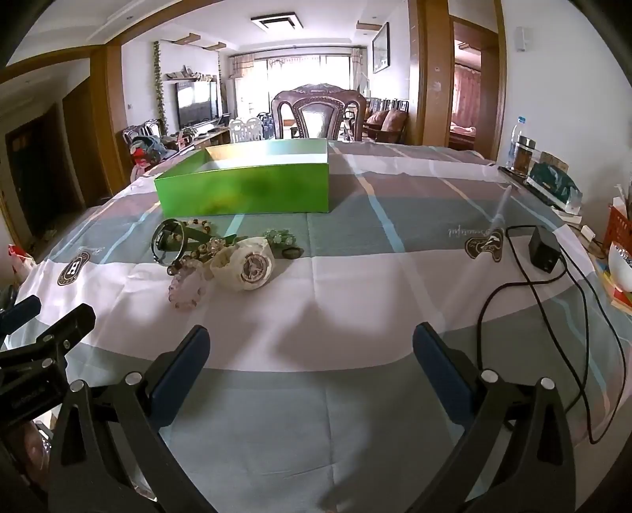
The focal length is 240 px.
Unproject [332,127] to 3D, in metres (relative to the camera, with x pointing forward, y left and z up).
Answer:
(1.024, -0.092, 0.606)

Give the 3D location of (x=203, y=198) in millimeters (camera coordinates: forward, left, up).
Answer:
(332, 163, 87)

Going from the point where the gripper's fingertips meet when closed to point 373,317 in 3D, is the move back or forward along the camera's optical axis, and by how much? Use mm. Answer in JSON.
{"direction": "forward", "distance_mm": 68}

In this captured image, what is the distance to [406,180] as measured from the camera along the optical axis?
17.96 inches

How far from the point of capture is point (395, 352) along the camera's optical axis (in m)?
0.17

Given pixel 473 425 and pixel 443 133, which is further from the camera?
pixel 443 133

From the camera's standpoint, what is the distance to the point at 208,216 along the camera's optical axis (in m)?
0.35

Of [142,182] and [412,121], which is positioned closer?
[142,182]

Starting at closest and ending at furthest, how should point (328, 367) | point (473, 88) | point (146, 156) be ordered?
1. point (328, 367)
2. point (146, 156)
3. point (473, 88)

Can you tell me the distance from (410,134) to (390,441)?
2637 mm

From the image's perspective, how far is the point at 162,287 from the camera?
22.7 cm

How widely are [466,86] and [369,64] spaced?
7.002 feet

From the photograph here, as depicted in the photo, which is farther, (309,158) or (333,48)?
(333,48)

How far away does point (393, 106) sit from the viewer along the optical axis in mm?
2664

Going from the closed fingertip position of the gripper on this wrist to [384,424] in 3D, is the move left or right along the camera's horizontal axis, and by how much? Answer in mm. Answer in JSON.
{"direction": "right", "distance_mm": 45}

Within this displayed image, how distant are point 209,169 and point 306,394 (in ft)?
1.62

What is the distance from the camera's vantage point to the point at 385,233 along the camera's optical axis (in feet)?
0.99

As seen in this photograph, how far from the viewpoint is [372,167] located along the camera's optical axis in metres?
0.48

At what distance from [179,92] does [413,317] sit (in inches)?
191.75

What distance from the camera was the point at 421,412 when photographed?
127 millimetres

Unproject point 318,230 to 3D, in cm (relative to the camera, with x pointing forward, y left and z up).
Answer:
(30.8, -0.8, 3.3)

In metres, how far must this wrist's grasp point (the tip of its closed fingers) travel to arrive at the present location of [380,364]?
0.07

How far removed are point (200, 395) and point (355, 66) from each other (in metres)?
6.35

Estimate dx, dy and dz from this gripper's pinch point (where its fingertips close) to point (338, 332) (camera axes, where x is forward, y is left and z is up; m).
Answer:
(0.058, -0.019, -0.024)

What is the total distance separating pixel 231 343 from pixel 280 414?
7.0cm

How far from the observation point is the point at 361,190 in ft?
1.35

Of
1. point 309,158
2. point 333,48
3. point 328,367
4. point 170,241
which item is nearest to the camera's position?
point 328,367
